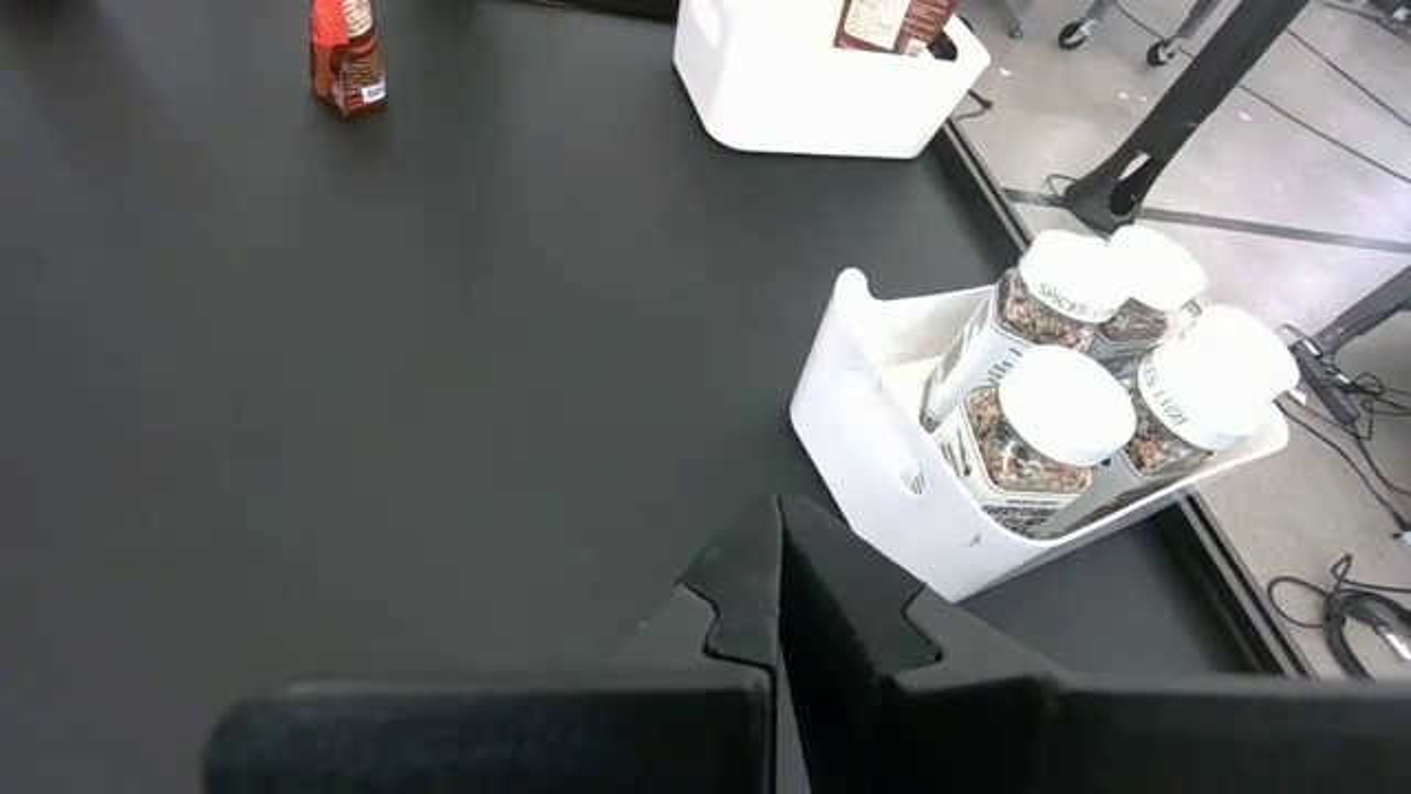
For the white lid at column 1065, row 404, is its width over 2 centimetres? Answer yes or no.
yes

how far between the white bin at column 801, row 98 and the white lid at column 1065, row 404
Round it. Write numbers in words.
thirty centimetres

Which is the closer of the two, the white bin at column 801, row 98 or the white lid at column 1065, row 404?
the white lid

